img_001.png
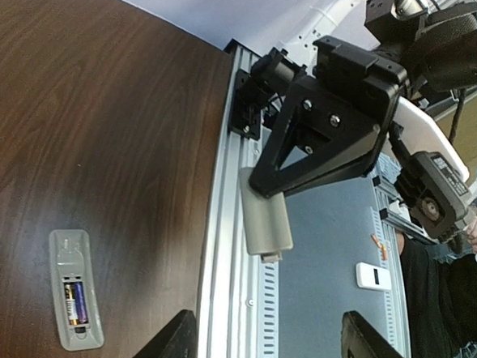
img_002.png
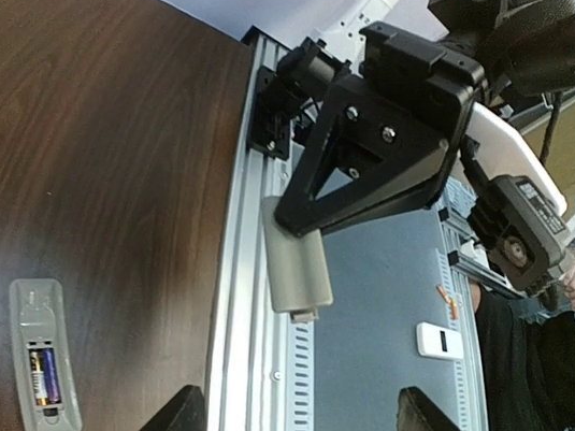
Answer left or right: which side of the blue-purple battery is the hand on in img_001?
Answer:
right
